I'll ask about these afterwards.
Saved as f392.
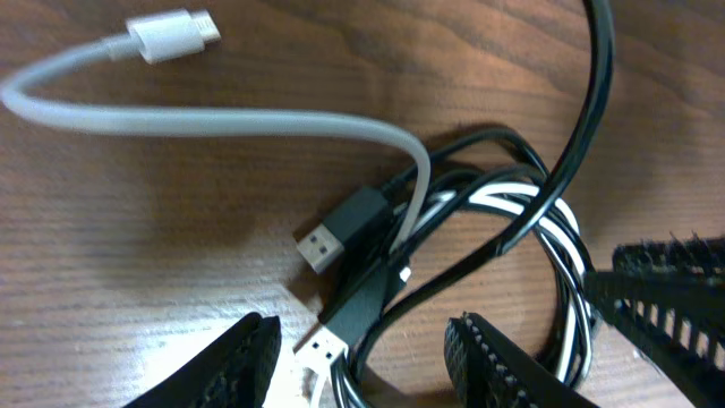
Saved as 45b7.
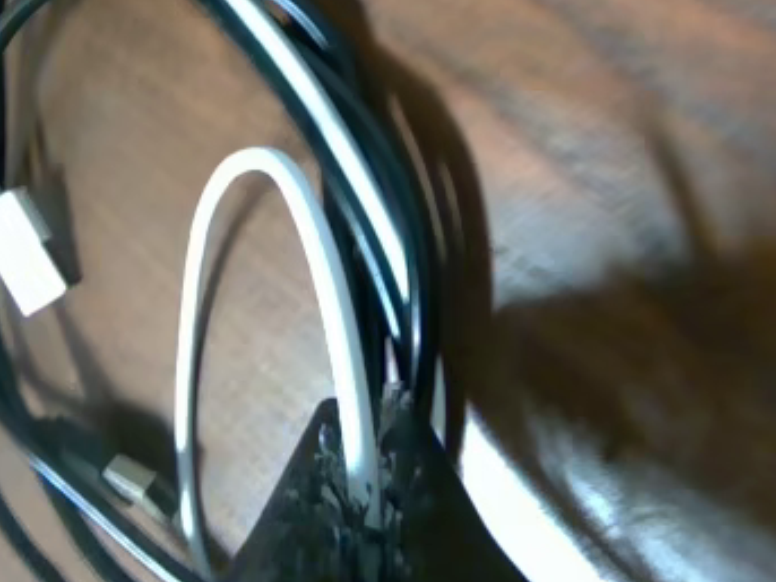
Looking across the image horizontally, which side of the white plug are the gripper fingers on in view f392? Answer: right
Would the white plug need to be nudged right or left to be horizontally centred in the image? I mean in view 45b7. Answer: right
